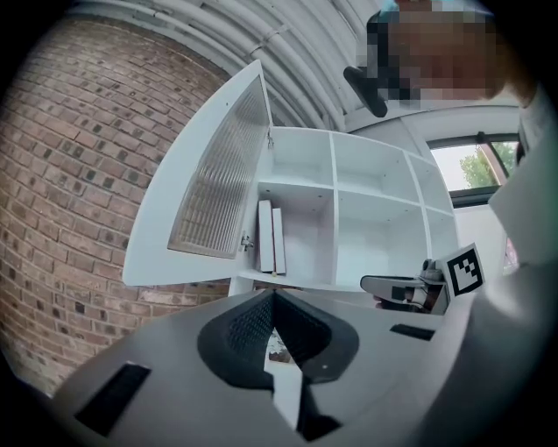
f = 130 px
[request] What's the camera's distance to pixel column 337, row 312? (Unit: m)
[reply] It's 0.067 m away.
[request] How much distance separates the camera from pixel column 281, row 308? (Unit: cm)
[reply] It's roughly 9.3 cm from the lens.
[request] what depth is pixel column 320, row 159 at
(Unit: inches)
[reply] Maybe 26.6 in.
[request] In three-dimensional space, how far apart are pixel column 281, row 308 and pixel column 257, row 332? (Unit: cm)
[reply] Best guess: 2.6 cm.
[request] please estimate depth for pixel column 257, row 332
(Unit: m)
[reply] It's about 0.077 m away.
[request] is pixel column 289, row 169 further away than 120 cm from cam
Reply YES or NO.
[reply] NO.
